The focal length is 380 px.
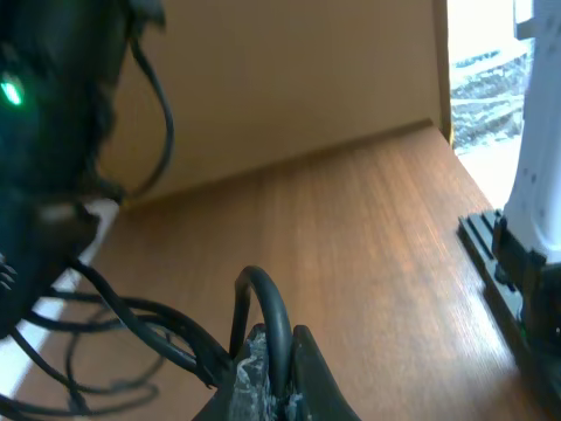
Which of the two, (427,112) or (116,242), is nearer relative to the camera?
(427,112)

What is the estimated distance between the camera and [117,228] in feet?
3.064

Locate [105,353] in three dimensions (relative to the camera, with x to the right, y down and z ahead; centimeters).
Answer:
(-28.4, 23.3, 61.9)

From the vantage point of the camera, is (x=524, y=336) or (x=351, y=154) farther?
(x=351, y=154)

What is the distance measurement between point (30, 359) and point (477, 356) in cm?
70.3

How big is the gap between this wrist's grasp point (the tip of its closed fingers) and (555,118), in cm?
24.6

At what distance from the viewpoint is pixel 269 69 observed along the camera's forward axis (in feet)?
2.605

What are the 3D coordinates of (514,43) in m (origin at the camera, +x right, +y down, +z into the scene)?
(1.175, -0.835, 1.862)

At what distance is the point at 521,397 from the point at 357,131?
617mm

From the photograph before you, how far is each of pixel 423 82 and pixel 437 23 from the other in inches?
4.48

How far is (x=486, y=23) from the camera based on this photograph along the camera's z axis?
208.9 cm

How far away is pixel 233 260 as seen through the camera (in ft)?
2.272

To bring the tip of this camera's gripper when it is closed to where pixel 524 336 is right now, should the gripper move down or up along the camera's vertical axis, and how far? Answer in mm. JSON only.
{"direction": "down", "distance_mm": 99}

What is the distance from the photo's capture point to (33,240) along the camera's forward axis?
176 millimetres

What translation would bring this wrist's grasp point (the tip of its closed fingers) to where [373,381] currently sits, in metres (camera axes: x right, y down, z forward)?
(0.107, 0.165, 0.341)

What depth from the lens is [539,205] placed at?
0.279 metres

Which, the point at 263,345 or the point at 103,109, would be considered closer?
the point at 263,345

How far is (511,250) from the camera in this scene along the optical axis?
0.333 metres

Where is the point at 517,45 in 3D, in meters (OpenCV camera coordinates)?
(1.184, -0.828, 1.858)

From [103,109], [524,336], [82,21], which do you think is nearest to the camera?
[82,21]

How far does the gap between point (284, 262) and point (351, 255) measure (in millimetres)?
114

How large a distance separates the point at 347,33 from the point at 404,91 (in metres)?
0.176

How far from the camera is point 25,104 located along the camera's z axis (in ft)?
0.583

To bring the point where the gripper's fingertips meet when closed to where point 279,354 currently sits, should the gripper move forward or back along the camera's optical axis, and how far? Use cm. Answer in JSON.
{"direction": "back", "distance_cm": 1.8}

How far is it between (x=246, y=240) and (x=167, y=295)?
0.171m

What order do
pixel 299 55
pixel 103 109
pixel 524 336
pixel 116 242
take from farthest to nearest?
1. pixel 116 242
2. pixel 299 55
3. pixel 524 336
4. pixel 103 109

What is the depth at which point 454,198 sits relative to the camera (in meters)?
0.621
